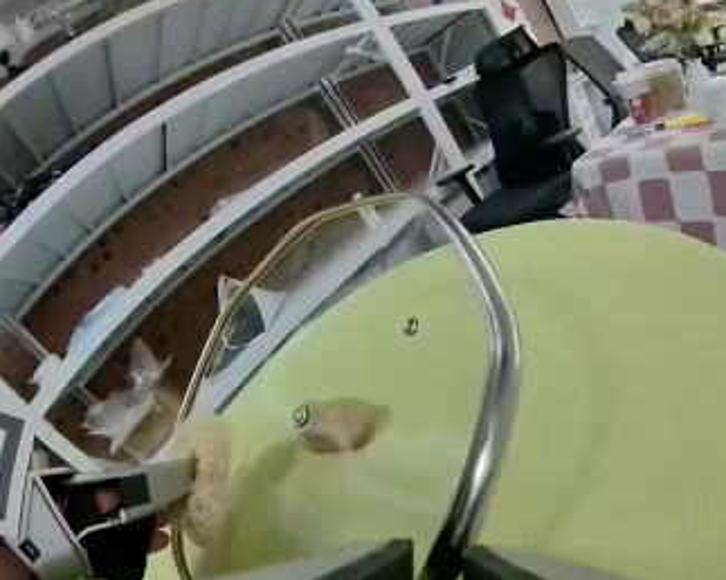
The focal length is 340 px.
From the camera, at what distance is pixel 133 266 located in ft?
5.147

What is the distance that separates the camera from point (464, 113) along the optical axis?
8.525 feet

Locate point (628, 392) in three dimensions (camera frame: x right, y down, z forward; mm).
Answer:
(122, 43, 121)

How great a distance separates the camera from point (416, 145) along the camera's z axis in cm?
238.1

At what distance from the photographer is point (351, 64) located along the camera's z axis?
6.608ft

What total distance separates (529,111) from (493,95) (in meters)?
0.225

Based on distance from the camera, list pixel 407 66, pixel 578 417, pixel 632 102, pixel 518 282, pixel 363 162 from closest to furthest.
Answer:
pixel 578 417 < pixel 518 282 < pixel 632 102 < pixel 407 66 < pixel 363 162

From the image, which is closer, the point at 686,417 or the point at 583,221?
the point at 686,417

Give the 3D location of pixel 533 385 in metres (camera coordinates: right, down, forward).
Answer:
(0.093, 0.050, 0.164)

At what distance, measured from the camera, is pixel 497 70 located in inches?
59.59

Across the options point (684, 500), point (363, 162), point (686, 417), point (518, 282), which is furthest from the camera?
point (363, 162)

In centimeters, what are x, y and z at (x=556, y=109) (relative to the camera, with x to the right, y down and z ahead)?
(81.4, -86.1, 133.6)

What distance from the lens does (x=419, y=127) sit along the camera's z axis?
2.395 meters

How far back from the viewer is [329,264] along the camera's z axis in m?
1.601

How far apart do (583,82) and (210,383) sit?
12.046ft

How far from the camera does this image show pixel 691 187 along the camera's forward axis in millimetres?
428

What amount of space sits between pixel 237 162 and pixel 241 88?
52.9 cm

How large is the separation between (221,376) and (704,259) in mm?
1321

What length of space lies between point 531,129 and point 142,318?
6.642ft

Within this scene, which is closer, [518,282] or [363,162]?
[518,282]

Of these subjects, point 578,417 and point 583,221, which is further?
point 583,221

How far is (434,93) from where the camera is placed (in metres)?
1.661

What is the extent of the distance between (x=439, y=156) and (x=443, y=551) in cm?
189.7
